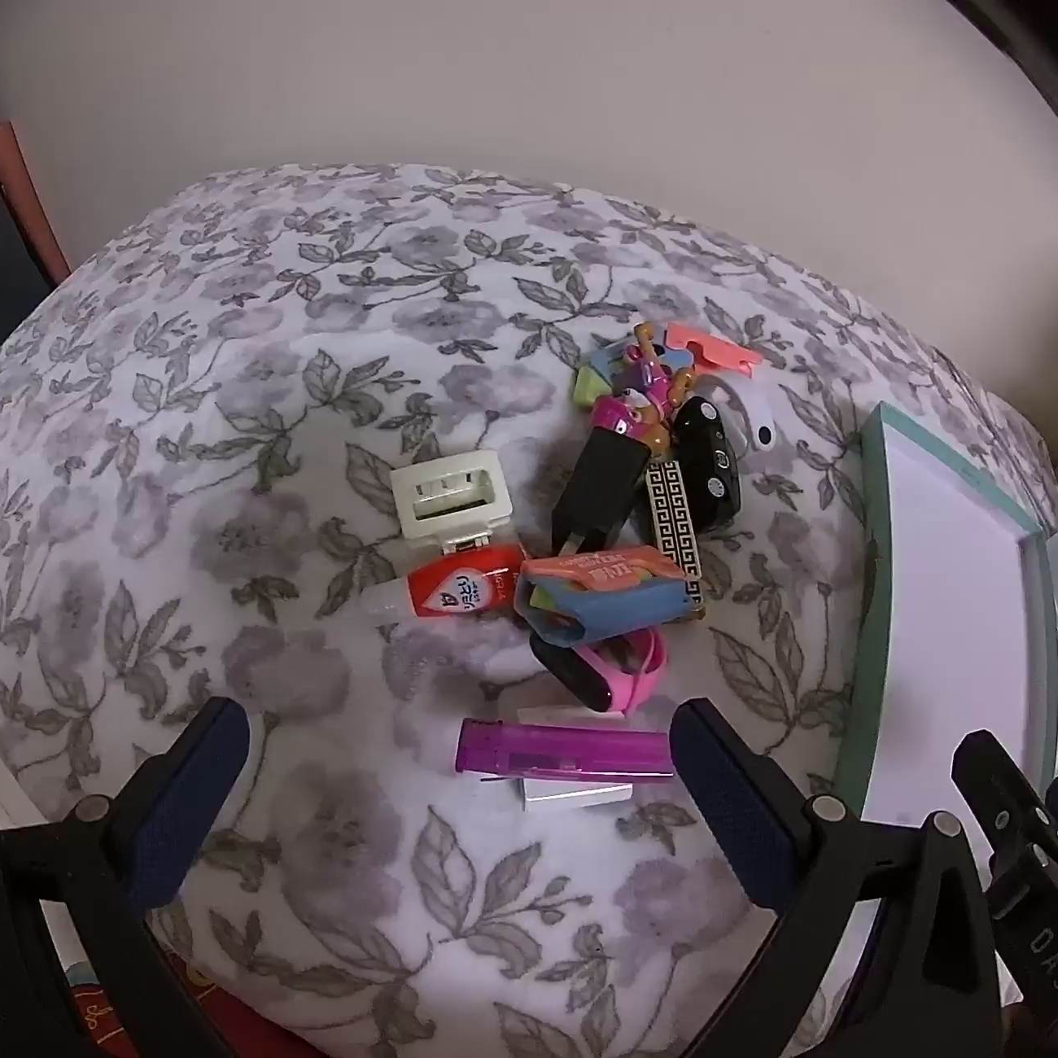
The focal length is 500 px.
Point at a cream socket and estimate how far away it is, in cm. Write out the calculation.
Location: (451, 497)
Endpoints: (396, 513), (507, 489)
Span in the image = sqrt((507 - 396)^2 + (513 - 489)^2) = 114 px
Real span ≈ 5.1 cm
Depth = focal length * real span / span in the image = 500 * 5.1 / 114 = 22.4 cm
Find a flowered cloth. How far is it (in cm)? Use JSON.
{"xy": [215, 489], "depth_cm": 26.2}
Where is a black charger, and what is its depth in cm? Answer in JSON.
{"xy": [601, 485], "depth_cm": 20.7}
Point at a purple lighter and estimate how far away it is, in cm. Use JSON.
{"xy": [561, 751], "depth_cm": 16.4}
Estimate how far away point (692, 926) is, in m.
0.155
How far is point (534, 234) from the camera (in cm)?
36.6
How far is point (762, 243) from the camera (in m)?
0.365
